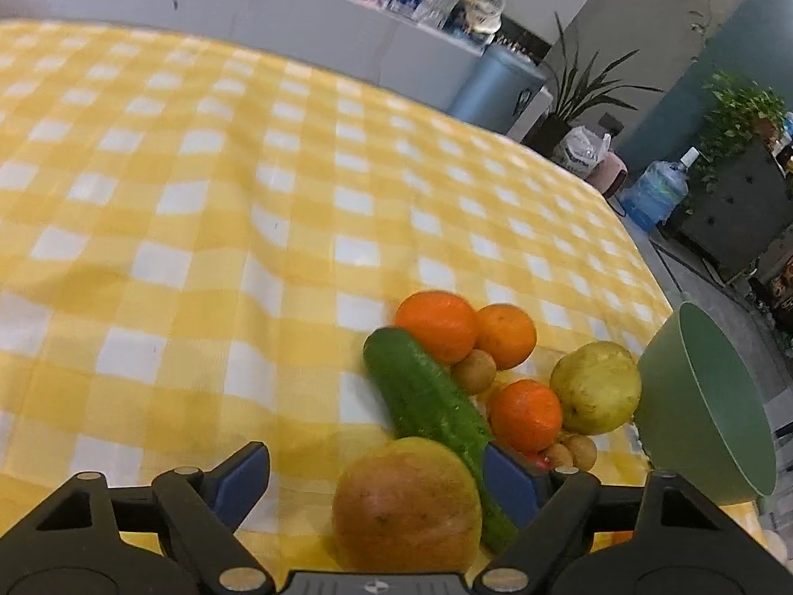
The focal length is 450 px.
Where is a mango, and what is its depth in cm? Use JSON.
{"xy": [407, 513], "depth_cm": 14.7}
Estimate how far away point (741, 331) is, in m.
2.316
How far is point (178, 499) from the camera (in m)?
0.083
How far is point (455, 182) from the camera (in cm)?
41.5
